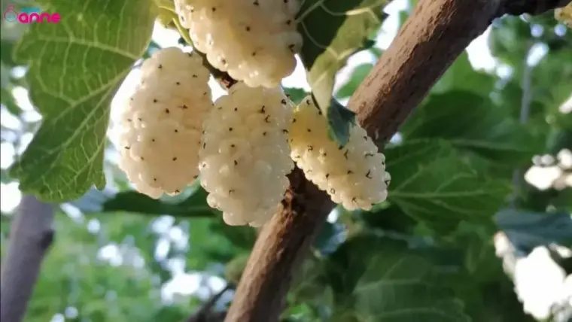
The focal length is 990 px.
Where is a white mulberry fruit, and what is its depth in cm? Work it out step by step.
Position in the image: (165, 123)
Edges: (151, 196), (180, 50)
Apparent size = sqrt((180 - 151)^2 + (196 - 50)^2) = 149 px
True size: about 2.5 cm
Depth = focal length * true size / apparent size = 990 * 2.5 / 149 = 16.6 cm
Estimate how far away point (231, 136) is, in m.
0.160
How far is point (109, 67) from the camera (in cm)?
17.3
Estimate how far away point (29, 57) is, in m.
0.165
